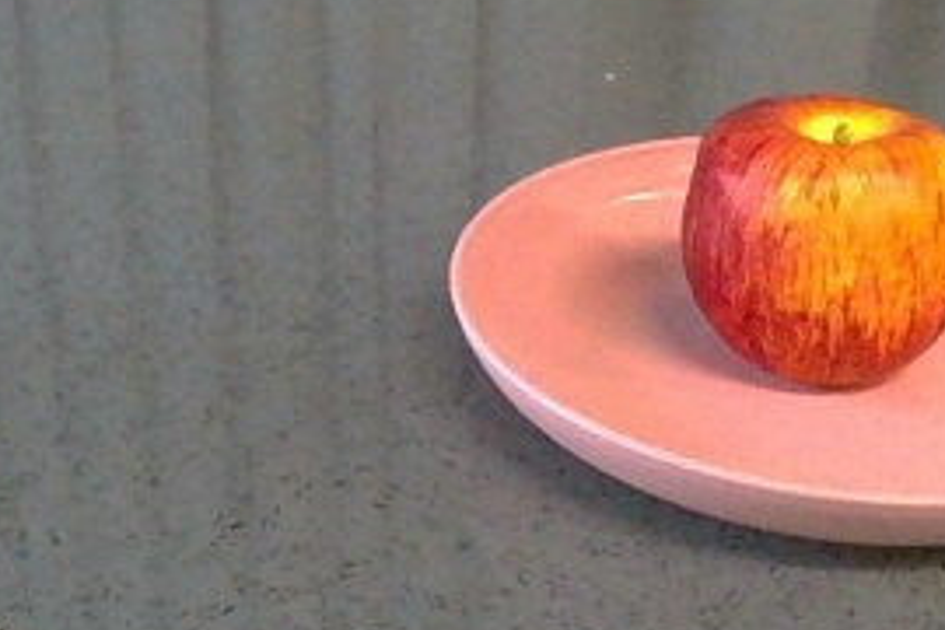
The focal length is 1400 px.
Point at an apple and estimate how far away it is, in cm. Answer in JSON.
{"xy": [831, 232], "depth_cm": 31.9}
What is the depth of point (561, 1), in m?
0.685
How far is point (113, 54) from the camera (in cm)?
61.2
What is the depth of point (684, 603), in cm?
28.6
